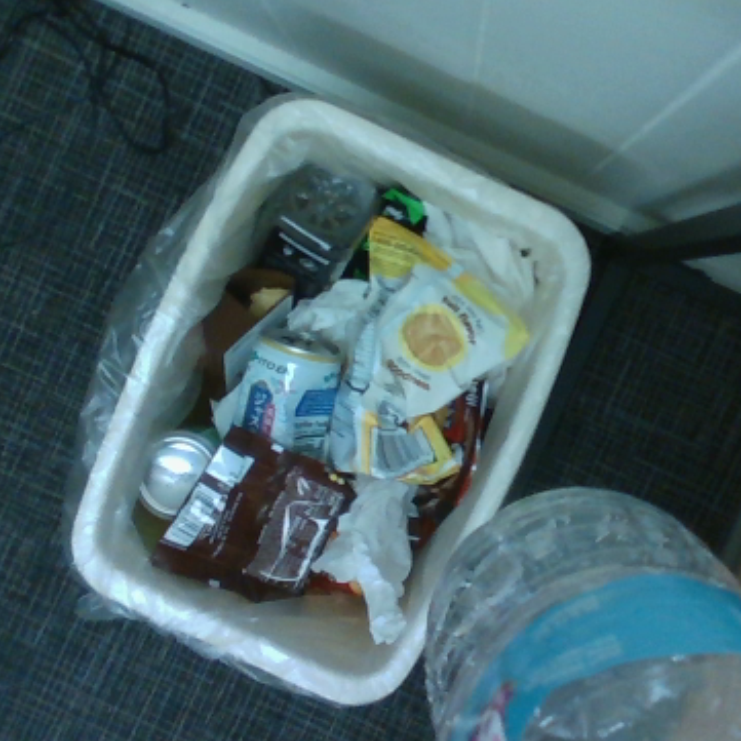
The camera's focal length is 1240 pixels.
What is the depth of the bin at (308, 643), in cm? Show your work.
True size: about 32.0 cm
Opposite edges: (214, 655), (443, 157)
Apparent size = sqrt((443 - 214)^2 + (655 - 157)^2) = 548 px
Depth = focal length * true size / apparent size = 1240 * 32.0 / 548 = 72.4 cm
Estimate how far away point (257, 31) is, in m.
0.942
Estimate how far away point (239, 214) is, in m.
0.739
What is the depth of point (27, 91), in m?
1.085
